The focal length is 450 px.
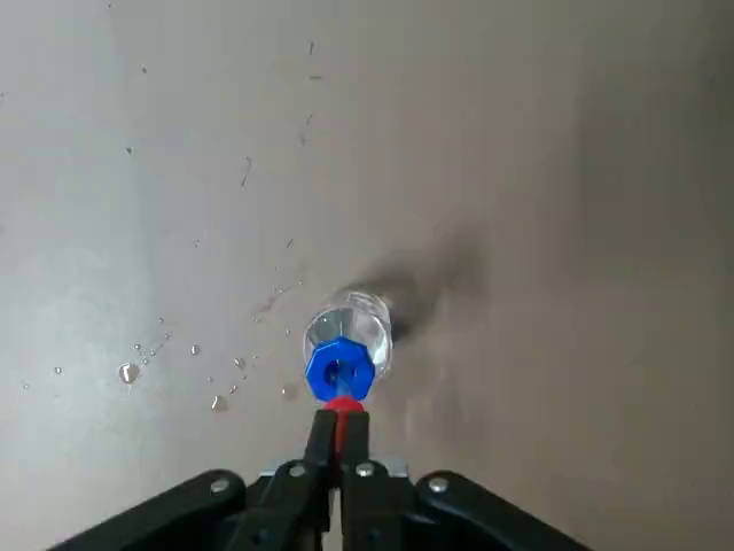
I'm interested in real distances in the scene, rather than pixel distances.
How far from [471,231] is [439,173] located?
47 millimetres

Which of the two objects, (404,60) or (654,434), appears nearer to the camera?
(404,60)

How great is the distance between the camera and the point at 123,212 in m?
0.323

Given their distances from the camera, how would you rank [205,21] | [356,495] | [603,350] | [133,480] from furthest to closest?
[133,480], [603,350], [205,21], [356,495]

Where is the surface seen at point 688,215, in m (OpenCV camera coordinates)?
(0.232, -0.045, 0.319)

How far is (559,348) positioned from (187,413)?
293 mm

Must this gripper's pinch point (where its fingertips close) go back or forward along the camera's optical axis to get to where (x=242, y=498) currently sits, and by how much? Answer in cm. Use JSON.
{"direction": "back", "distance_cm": 5.2}

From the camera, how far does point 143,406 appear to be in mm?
348

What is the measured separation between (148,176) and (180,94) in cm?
6.2

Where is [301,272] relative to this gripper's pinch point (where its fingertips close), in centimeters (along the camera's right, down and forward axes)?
(-4.1, -5.8, 17.4)

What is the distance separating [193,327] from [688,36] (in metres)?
0.406

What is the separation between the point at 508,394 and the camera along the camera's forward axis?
0.343 m

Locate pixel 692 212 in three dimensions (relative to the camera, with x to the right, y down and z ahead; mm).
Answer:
(234, -47, 319)

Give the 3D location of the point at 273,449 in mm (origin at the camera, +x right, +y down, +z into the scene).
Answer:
(-76, 137, 353)

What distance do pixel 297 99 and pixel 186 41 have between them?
8.5cm

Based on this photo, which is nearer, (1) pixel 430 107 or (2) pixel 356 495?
(2) pixel 356 495

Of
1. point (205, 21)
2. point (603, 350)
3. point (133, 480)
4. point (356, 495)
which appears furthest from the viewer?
point (133, 480)

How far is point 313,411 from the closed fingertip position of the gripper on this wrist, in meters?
0.201

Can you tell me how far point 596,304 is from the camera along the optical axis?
33.1 centimetres

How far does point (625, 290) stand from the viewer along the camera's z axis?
12.95 inches

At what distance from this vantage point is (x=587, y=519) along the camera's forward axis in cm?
36.0

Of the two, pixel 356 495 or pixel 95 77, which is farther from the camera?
pixel 95 77

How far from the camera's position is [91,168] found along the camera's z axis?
0.319m

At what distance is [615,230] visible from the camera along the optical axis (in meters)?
0.322

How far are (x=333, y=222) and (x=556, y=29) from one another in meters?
0.202

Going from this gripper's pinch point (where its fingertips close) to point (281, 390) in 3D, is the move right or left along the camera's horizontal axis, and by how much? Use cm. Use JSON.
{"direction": "left", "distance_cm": 5.9}

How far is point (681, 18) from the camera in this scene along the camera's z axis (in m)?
0.298
